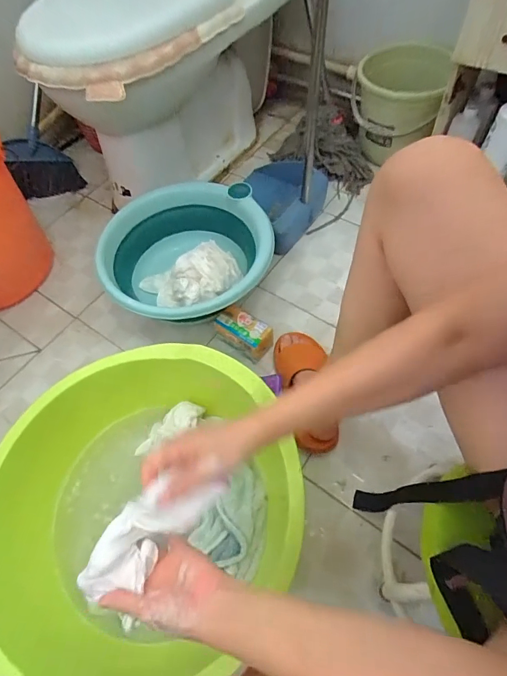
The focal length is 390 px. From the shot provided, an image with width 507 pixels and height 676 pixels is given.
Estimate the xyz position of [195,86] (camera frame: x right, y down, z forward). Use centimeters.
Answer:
(-12.5, -54.4, 83.1)

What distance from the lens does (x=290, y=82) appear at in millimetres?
1295

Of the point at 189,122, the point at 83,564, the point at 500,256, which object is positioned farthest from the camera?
the point at 189,122

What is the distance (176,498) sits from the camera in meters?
0.400

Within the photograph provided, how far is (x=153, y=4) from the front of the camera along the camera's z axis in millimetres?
911

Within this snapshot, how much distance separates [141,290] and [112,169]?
302 mm

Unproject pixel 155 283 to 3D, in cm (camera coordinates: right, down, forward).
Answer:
(-22.8, -12.9, 90.0)

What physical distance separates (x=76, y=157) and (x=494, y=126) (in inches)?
42.63

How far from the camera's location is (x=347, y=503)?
0.672 m

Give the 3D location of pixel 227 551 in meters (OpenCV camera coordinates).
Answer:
(-0.040, 0.315, 0.582)

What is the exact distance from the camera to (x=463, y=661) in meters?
0.268

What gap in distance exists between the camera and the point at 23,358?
84.9cm

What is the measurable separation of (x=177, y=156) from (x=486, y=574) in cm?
98.1

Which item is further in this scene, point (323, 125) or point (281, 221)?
point (323, 125)

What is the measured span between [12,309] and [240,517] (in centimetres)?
70.8

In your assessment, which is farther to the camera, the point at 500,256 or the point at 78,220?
the point at 78,220

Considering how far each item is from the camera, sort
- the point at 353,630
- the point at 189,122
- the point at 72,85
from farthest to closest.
the point at 189,122, the point at 72,85, the point at 353,630

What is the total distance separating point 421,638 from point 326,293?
69.6cm

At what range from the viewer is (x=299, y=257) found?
93.1 cm

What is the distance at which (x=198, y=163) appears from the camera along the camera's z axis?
1.038m

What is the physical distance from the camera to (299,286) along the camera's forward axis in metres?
0.909

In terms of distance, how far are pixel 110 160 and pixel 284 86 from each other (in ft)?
2.445

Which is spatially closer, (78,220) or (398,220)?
(398,220)
